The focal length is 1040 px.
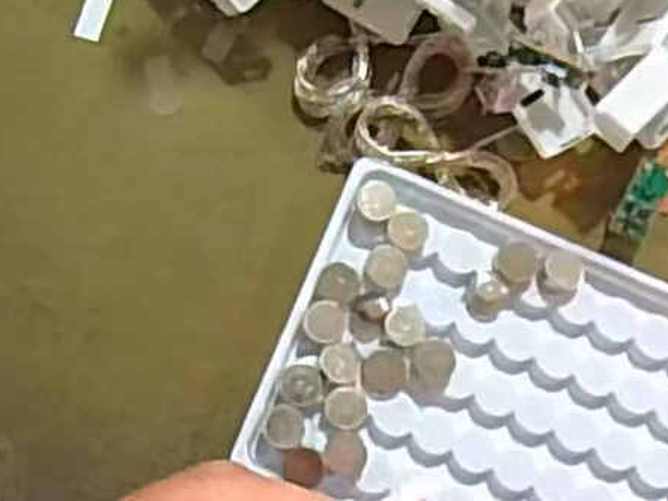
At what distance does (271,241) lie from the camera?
0.292m

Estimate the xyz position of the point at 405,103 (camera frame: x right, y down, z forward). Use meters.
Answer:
(0.020, -0.042, 0.296)

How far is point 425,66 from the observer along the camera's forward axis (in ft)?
0.972

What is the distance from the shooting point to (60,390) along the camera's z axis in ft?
0.924

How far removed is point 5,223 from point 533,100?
0.499 ft

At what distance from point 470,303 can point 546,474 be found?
1.93 inches

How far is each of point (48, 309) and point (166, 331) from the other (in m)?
0.033

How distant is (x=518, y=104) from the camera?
0.294 metres

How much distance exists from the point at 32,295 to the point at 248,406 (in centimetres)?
6.8

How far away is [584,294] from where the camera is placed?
297 mm

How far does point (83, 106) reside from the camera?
0.958ft

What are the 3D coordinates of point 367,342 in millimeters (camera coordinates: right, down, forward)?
(9, 25, 286)

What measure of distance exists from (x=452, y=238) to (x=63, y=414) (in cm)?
11.7

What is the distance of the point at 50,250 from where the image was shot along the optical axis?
0.939ft

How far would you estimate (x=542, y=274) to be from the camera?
0.955ft

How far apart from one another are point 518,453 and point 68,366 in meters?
0.124

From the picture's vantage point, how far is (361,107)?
0.293 meters

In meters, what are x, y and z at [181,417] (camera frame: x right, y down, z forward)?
(-0.041, 0.045, 0.283)
